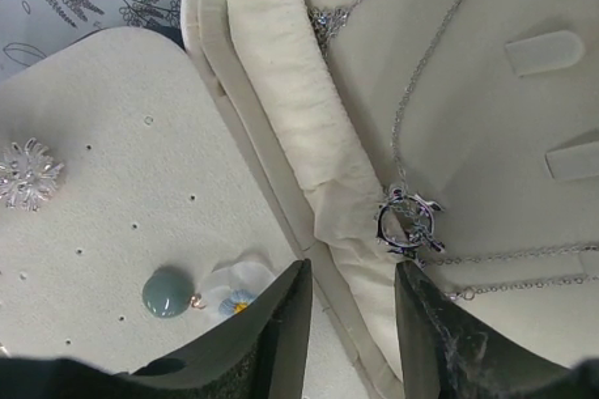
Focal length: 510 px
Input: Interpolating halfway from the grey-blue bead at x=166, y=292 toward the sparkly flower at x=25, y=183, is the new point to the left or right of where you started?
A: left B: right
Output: A
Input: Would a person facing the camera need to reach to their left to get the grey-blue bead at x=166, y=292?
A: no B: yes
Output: A
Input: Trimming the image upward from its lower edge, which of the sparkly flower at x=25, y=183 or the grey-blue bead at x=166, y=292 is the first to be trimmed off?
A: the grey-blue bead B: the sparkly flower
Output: A
